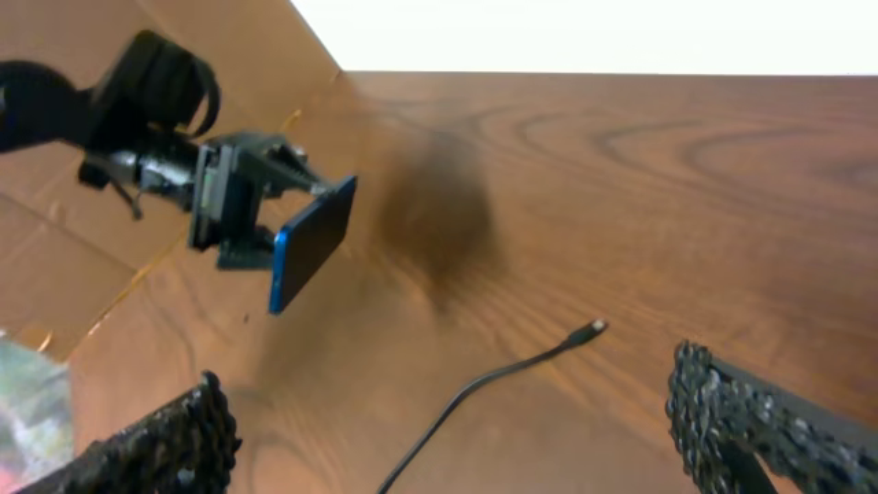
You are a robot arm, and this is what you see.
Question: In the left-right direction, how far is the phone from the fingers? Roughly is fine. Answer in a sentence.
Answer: I'd say 0.10 m to the left.

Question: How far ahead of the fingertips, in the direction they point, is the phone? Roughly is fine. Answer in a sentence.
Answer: The phone is 0.24 m ahead.

